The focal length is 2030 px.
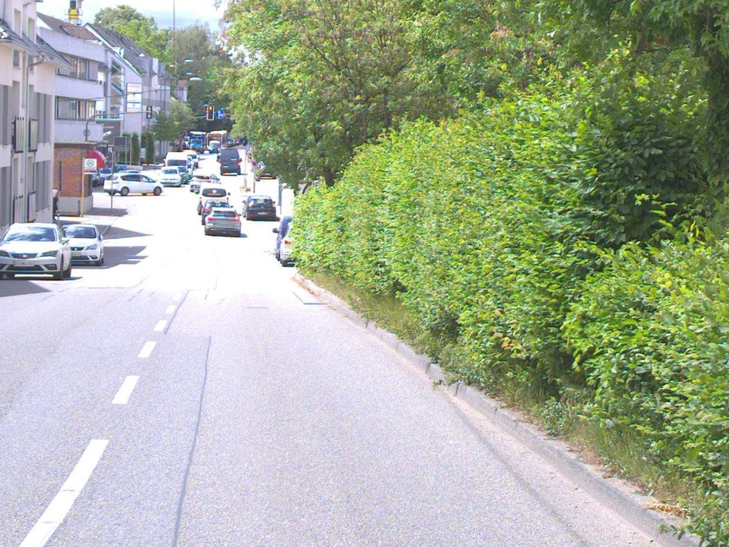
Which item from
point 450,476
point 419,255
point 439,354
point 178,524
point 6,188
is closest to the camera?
point 178,524

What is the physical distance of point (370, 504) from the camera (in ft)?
36.1

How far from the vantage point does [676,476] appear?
10.9m

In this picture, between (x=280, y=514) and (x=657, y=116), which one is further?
(x=657, y=116)

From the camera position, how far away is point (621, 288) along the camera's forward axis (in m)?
11.8

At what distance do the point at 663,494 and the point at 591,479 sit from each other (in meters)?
1.33

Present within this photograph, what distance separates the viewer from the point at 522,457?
1345 cm

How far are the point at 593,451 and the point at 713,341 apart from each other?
3949 mm

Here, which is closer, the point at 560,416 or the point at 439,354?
the point at 560,416

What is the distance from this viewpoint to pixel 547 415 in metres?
14.8

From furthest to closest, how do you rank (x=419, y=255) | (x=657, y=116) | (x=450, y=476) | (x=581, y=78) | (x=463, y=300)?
(x=419, y=255), (x=463, y=300), (x=581, y=78), (x=657, y=116), (x=450, y=476)

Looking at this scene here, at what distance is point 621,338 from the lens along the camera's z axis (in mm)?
12046

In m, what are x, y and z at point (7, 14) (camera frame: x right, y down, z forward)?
(-12.00, -8.66, 67.89)

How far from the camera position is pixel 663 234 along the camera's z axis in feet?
43.8

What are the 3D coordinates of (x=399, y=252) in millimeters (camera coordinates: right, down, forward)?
(499, -294, 28657)

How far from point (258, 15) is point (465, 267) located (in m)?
32.7

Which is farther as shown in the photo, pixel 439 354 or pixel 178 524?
pixel 439 354

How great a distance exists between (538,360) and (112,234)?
179 feet

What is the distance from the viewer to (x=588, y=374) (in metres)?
14.2

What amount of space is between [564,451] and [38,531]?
463cm

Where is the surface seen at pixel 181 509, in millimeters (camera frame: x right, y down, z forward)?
(-952, 1221, 10563)

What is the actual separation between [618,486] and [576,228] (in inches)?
110

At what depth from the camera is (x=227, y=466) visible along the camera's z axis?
1222 centimetres
